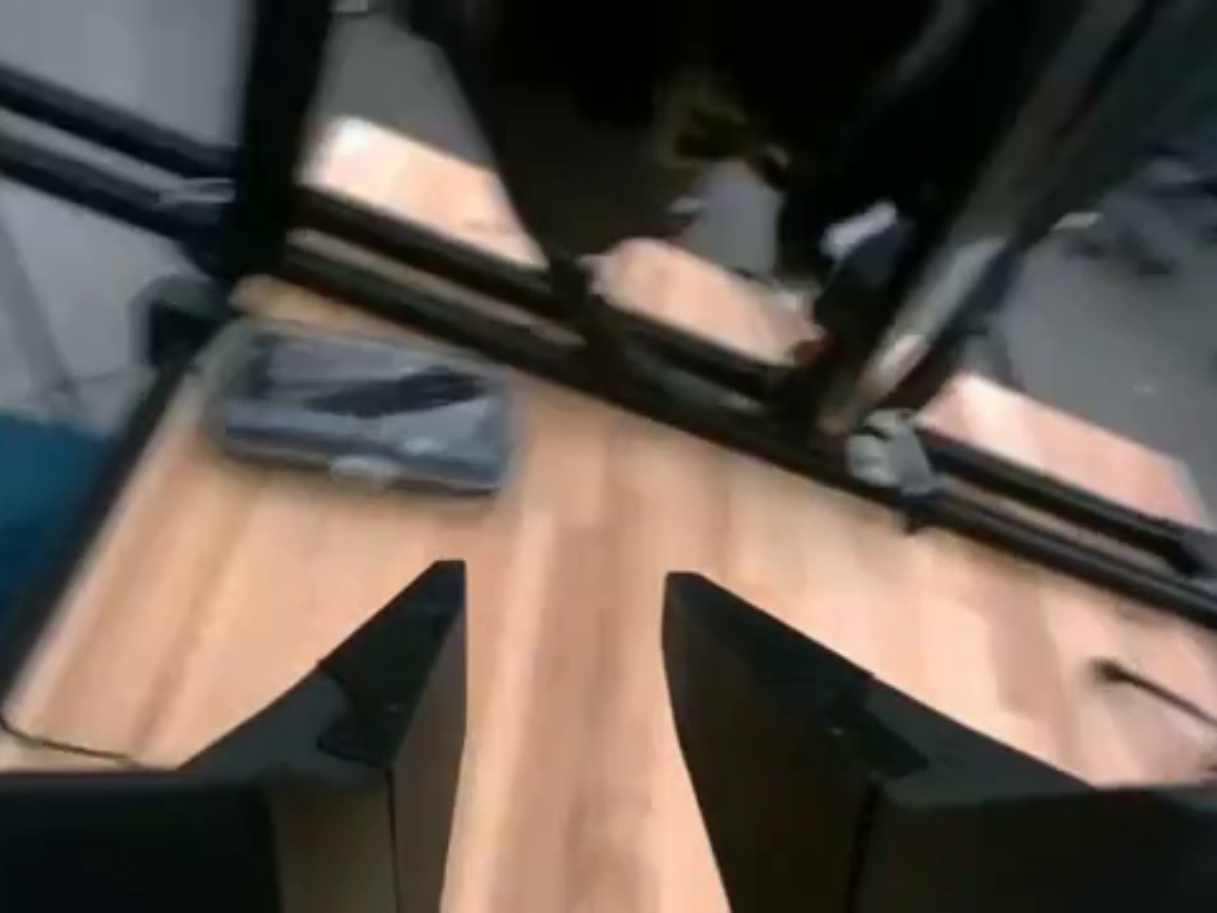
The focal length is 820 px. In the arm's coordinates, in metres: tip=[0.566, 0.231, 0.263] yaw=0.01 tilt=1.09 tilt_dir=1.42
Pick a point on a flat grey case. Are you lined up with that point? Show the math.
Flat grey case: at (363, 404)
Spot straight below the gripper: below the picture
Gap right in the picture ≈ -0.016 m
Gap up in the picture ≈ 0.232 m
Picture right, in the arm's axes = (cos(yaw), sin(yaw)) = (cos(0.01), sin(0.01)) = (1.000, 0.010)
Picture up, in the arm's axes = (-sin(yaw), cos(yaw)) = (-0.010, 1.000)
Move = gap right * picture right + gap up * picture up = -0.016 * (1.000, 0.010) + 0.232 * (-0.010, 1.000) = (-0.018, 0.232) m
Goal = tip + move = (0.566, 0.231) + (-0.018, 0.232) = (0.548, 0.463) m
Length of the move = sqrt((-0.018)^2 + 0.232^2) = 0.233 m
Lined up (within 0.02 m)? 0.233 >= 0.02, so no
